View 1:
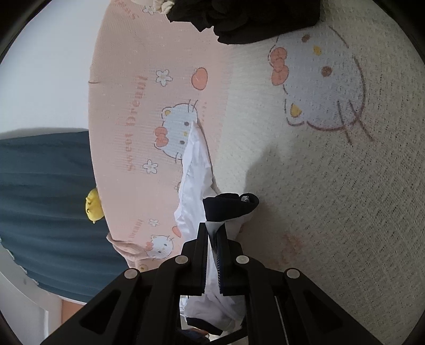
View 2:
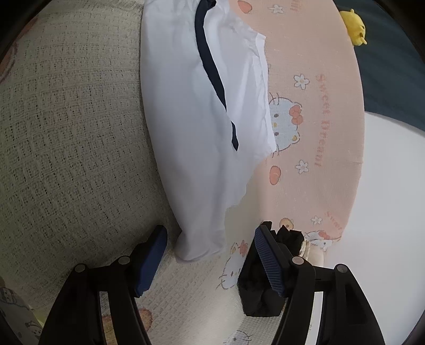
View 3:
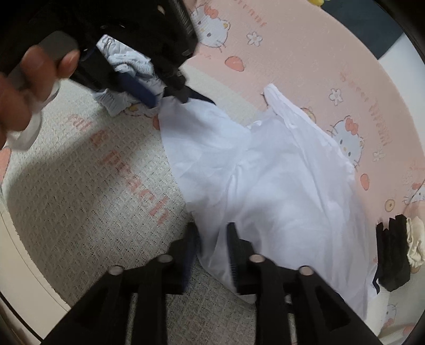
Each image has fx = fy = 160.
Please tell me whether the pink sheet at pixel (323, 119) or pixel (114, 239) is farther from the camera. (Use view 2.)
the pink sheet at pixel (323, 119)

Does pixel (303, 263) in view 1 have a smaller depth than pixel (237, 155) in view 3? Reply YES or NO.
YES

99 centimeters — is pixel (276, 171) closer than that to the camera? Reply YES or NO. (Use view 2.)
YES

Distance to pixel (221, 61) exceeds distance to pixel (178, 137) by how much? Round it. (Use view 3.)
around 24 centimeters

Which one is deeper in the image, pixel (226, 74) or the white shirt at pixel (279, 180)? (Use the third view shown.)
pixel (226, 74)

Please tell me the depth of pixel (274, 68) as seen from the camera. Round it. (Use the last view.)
around 37 centimeters

